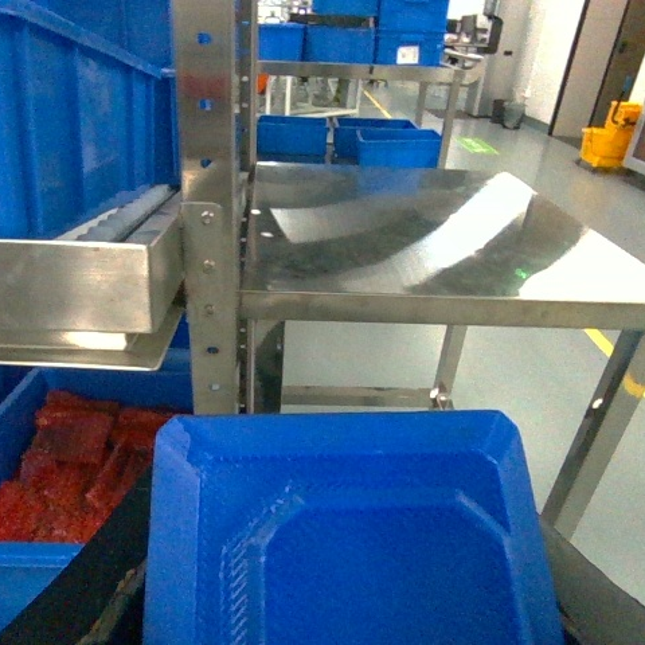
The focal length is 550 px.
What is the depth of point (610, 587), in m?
0.067
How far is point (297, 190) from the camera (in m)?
1.022
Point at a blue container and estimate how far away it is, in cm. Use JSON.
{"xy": [358, 530], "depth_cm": 6.1}
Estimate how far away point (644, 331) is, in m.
0.671
